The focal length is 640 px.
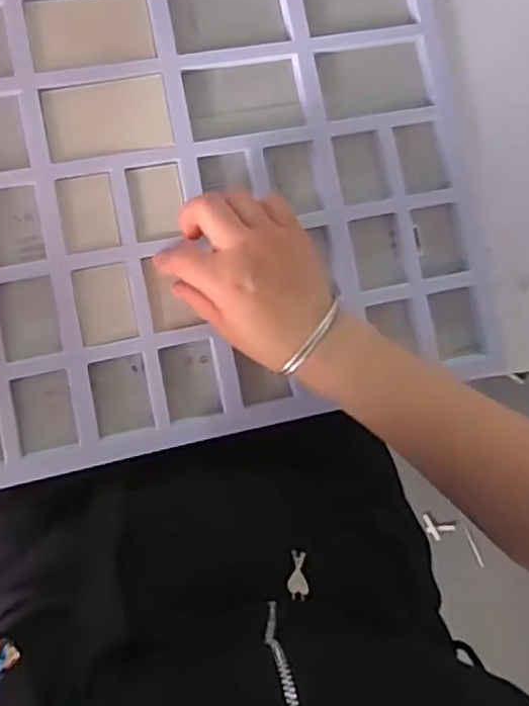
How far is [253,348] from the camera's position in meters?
0.409

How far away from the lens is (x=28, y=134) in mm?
411

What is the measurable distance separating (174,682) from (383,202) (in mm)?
341

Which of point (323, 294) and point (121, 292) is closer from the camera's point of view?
point (323, 294)

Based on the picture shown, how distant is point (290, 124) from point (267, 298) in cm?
16.2

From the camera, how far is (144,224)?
44.6 centimetres

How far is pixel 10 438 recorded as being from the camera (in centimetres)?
43.7

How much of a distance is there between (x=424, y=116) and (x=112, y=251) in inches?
10.36

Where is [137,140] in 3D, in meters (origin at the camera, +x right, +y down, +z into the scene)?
(-0.091, -0.153, 0.435)

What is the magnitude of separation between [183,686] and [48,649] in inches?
3.55

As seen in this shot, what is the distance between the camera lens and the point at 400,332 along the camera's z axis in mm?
518

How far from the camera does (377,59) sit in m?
0.478

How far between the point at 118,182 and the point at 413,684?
1.170ft

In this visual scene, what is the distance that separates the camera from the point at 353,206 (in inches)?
18.95

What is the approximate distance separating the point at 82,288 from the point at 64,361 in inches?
2.04

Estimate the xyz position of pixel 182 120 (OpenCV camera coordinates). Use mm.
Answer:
(-58, -168, 440)

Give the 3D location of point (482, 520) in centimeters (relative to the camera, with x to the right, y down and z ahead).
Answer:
(12.4, 9.2, 42.1)

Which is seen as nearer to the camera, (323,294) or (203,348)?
(323,294)

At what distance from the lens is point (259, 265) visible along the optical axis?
1.278ft

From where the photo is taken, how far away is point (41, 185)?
419 mm

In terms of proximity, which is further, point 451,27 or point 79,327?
point 451,27
